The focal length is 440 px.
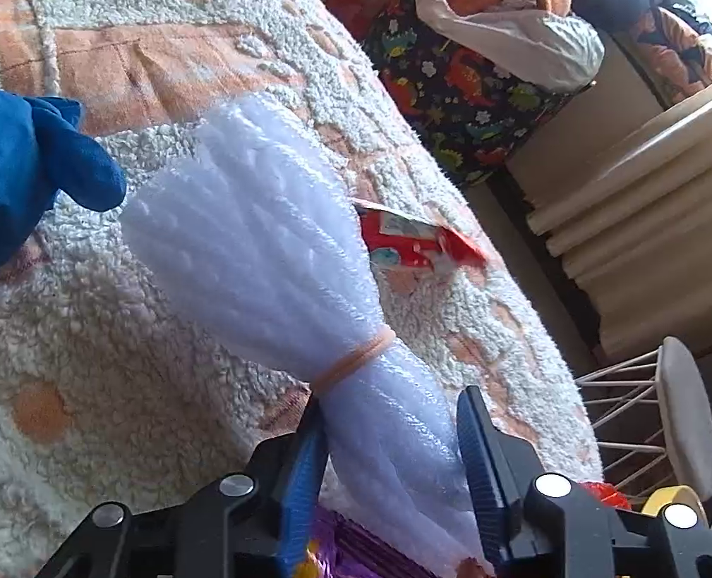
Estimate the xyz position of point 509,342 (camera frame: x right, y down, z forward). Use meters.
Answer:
(0.079, 0.027, 0.214)

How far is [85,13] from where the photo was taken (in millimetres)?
131

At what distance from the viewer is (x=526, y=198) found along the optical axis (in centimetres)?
128.1

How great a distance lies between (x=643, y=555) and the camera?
0.06 metres

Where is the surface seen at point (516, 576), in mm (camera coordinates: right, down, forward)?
(28, 51, 61)

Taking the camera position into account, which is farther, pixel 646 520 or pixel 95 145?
pixel 95 145

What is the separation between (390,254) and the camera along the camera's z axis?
16.9 cm

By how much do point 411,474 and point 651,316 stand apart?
1318 millimetres

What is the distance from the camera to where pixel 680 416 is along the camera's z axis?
584mm

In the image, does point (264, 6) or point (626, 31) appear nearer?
point (264, 6)

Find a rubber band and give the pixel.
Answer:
(355, 358)

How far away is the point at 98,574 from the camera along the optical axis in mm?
51

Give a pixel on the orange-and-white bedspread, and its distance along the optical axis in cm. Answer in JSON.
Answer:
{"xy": [37, 418], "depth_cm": 8.4}

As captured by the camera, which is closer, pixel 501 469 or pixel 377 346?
pixel 501 469

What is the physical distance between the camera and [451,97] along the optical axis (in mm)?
903

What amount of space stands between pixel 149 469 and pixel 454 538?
0.08m

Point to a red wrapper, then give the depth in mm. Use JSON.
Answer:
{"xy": [418, 238], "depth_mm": 172}

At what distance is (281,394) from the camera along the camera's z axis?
131 millimetres

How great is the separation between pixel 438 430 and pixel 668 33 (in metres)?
1.40

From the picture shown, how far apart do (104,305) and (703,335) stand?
1.45 metres
